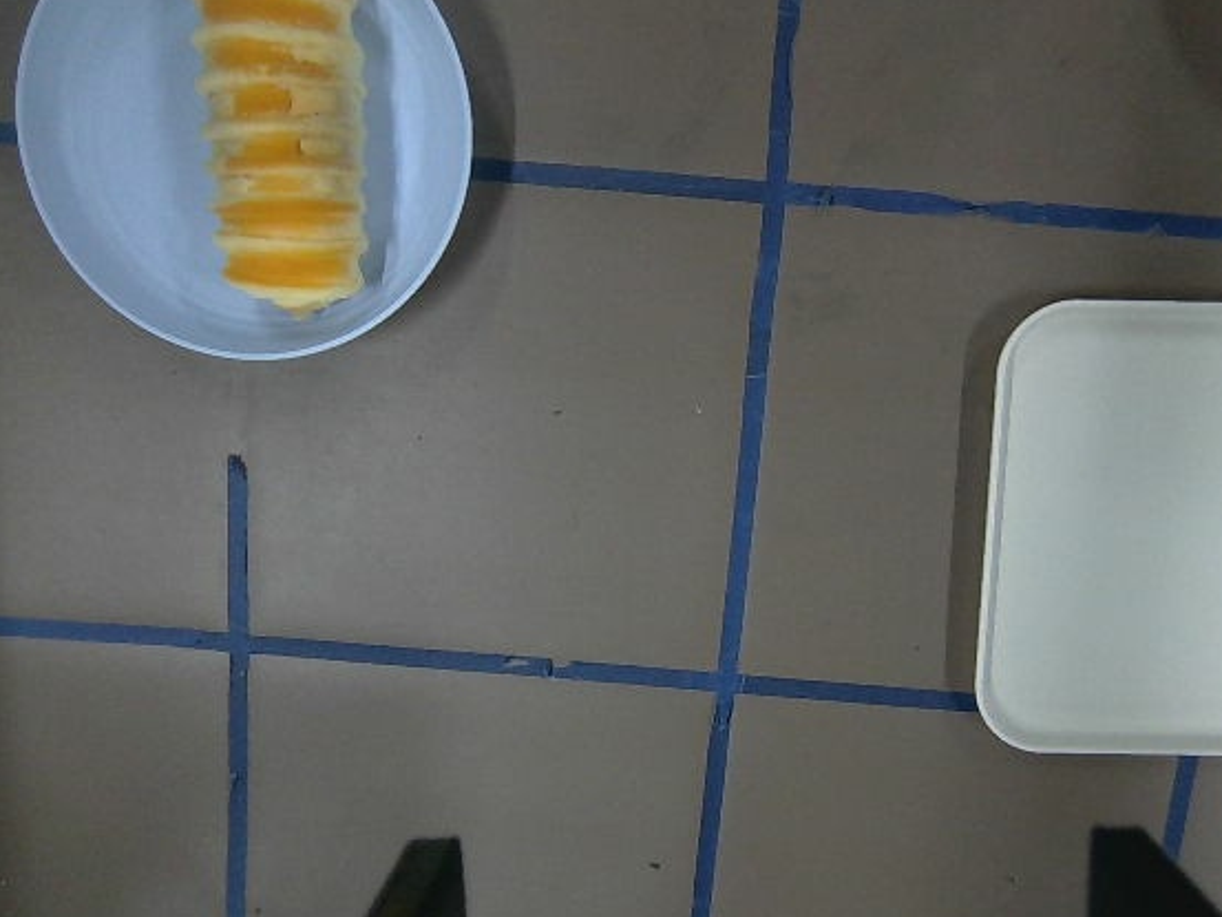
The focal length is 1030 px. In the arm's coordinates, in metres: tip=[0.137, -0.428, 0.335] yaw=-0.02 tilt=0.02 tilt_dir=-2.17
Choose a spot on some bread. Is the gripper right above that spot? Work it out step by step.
Bread: pixel (279, 47)
Spot straight below the gripper: (728, 513)
Error right in the picture ~ -0.181 m
Error up in the picture ~ 0.205 m
Picture right, in the arm's axes = (cos(yaw), sin(yaw)) = (cos(-0.02), sin(-0.02)) = (1.000, -0.020)
Picture up, in the arm's axes = (-sin(yaw), cos(yaw)) = (0.020, 1.000)
Move = error right * picture right + error up * picture up = -0.181 * (1.000, -0.020) + 0.205 * (0.020, 1.000) = (-0.177, 0.209) m
Goal = tip + move = (0.137, -0.428) + (-0.177, 0.209) = (-0.040, -0.219) m
Distance to move = sqrt((-0.177)**2 + 0.209**2) = 0.274 m
Lined up (within 0.02 m)? 0.274 >= 0.02, so no
